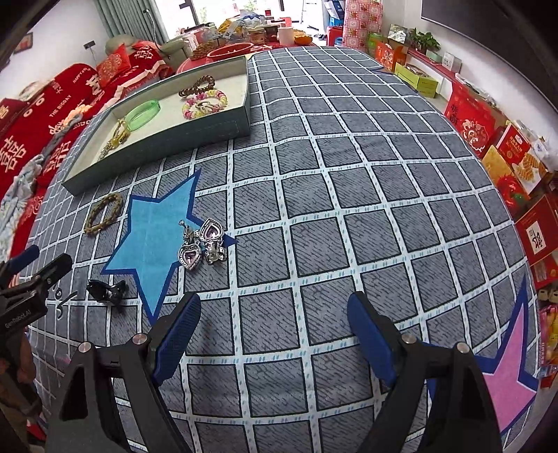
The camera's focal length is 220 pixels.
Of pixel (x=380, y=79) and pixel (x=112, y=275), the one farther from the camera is pixel (x=380, y=79).
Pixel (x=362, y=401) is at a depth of 0.091 m.
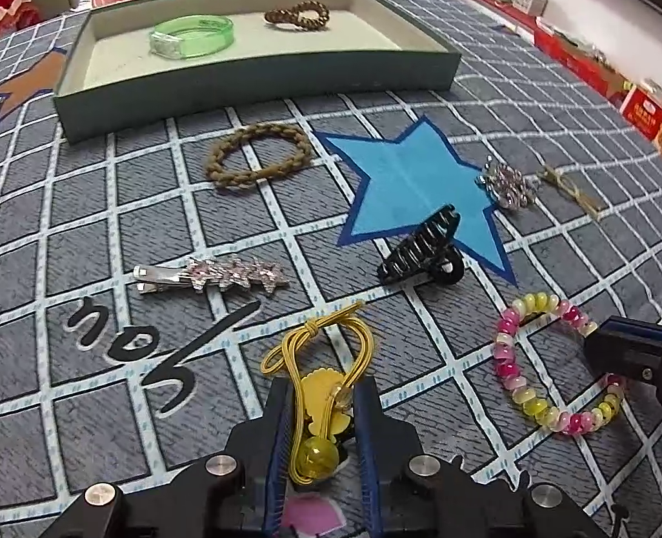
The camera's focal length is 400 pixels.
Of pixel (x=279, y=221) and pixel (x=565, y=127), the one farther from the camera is pixel (x=565, y=127).
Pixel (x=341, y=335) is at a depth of 0.153 m.
